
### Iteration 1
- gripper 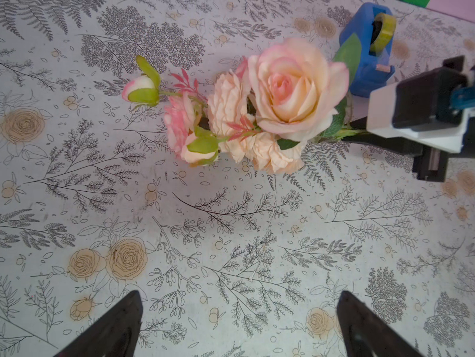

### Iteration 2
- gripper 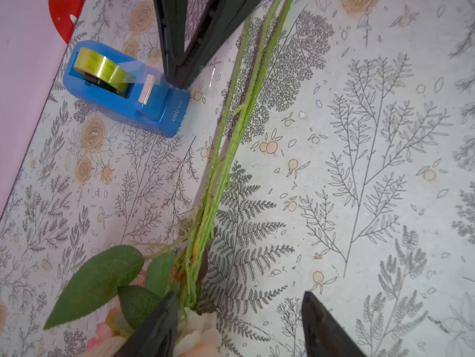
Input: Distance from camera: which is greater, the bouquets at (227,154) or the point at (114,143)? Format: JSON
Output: {"result": "point at (114,143)"}
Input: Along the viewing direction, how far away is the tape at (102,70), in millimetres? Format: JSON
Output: {"result_mm": 181}
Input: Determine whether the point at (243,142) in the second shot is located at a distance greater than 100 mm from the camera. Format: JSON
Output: {"result": true}
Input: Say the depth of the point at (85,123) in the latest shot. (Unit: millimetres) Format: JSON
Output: {"result_mm": 256}
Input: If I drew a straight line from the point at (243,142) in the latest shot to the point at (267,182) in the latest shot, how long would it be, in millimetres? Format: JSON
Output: {"result_mm": 41}
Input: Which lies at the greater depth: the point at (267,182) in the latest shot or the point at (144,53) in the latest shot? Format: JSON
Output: {"result": "point at (144,53) in the latest shot"}
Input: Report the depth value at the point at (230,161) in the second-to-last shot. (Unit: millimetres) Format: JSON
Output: {"result_mm": 247}
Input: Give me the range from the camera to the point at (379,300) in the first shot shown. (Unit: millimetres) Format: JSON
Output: {"result_mm": 231}
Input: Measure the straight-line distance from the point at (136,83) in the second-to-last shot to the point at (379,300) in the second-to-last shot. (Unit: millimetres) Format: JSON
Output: {"result_mm": 353}
